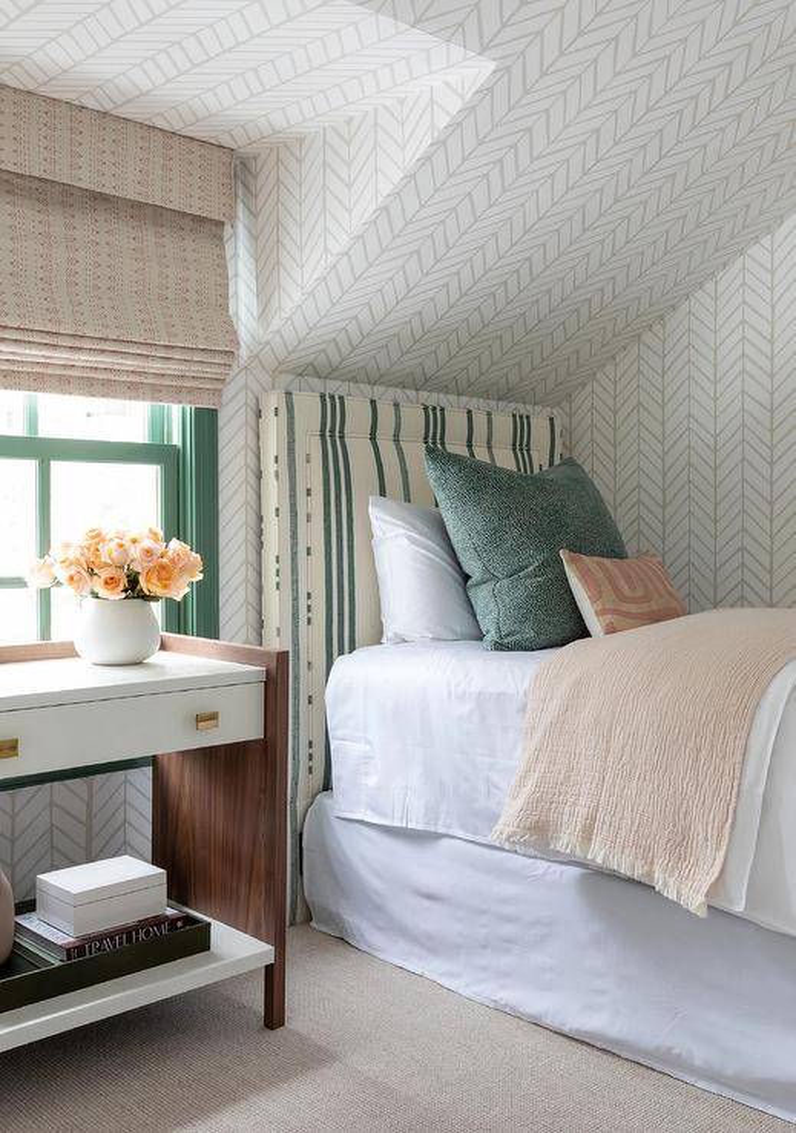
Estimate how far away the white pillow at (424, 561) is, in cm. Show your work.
Edge pixels: (413, 504), (430, 641)
Actual size ≈ 34.9 cm
Apparent size = √((430 - 413)² + (641 - 504)²) = 138 px
Focal length ≈ 1130 px
Distance from the camera = focal length · actual size / apparent size = 1130 · 34.9 / 138 = 285.8 cm
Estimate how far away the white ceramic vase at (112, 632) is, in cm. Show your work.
Edge pixels: (73, 632), (160, 632)
Actual size ≈ 17.7 cm
Apparent size = 160 - 73 = 87 px
Distance from the camera = focal length · actual size / apparent size = 1130 · 17.7 / 87 = 229.9 cm
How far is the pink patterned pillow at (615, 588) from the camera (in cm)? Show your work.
Edge pixels: (561, 551), (684, 613)
Actual size ≈ 32.0 cm
Apparent size = √((684 - 561)² + (613 - 551)²) = 138 px
Distance from the camera = focal length · actual size / apparent size = 1130 · 32.0 / 138 = 262.0 cm
